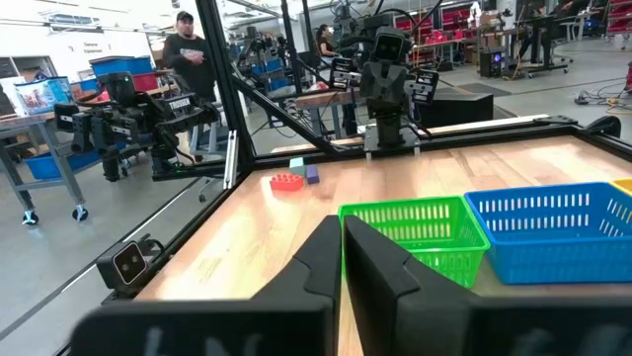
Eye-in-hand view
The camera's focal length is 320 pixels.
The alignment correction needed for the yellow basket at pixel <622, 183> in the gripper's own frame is 12.9 in right and 3.0 in down.
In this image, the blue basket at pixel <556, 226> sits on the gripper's right.
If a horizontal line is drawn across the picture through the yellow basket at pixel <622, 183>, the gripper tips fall below it.
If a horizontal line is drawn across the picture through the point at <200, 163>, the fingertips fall below it.
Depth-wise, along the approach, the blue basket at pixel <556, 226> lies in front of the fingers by 9.3 in.
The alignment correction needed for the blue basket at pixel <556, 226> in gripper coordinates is 10.9 in right and 5.3 in down.
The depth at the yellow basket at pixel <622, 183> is 13.7 in.
